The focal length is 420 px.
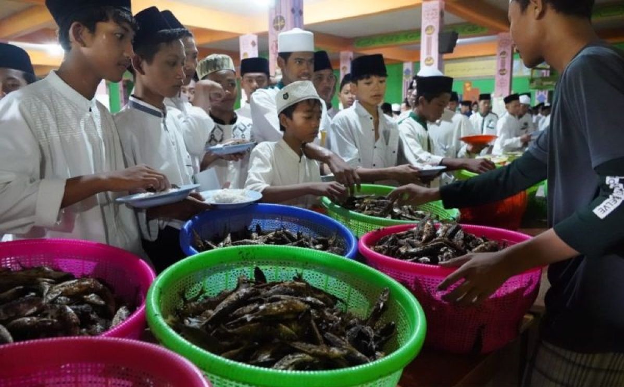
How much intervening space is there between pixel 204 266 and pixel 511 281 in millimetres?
961

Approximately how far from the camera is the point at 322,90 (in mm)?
4305

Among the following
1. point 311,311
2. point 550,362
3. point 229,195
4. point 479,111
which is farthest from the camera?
point 479,111

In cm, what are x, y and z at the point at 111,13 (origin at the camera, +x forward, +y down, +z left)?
(162, -70, 78)

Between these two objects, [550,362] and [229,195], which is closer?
[550,362]

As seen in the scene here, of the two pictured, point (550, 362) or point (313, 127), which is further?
point (313, 127)

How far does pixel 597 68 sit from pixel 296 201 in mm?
1737

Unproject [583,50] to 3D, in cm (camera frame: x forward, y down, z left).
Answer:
(123, -42, -80)

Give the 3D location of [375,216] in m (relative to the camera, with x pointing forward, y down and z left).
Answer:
(2.06, 0.12, -0.32)

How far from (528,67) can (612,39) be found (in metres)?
15.7

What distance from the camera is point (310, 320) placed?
111 cm

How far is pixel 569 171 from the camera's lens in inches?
51.6

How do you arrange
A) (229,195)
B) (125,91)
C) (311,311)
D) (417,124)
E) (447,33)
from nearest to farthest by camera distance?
(311,311), (229,195), (417,124), (447,33), (125,91)

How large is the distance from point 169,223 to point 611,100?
1.83 m

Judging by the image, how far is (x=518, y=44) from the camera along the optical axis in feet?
4.63

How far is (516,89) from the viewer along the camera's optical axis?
18594 millimetres

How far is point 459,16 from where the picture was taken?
10703mm

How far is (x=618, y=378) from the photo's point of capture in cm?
139

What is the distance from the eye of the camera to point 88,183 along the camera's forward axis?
4.73 ft

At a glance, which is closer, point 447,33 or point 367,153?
point 367,153

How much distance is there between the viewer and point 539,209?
3947 mm

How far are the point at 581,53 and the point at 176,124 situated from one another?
195 cm

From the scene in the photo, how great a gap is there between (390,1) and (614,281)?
1006cm
